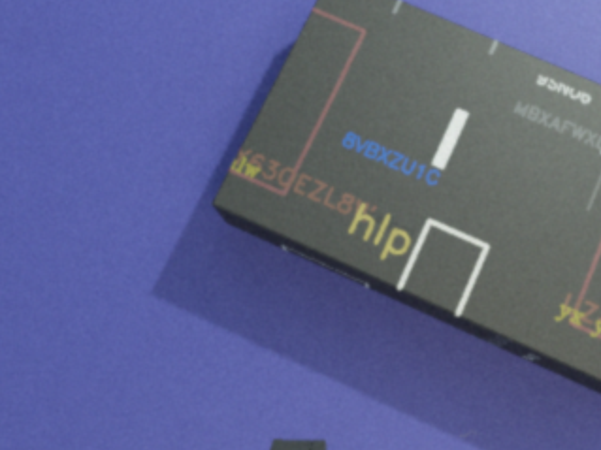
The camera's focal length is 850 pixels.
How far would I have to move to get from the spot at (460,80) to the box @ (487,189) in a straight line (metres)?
0.046 m
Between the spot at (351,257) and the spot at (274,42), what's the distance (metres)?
0.118 m
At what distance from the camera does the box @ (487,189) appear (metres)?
0.328 m
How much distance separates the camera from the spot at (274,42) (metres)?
0.389 m
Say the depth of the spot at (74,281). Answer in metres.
0.373 m
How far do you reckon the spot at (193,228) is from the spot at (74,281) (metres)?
0.054 m
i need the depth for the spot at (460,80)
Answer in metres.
0.338 m
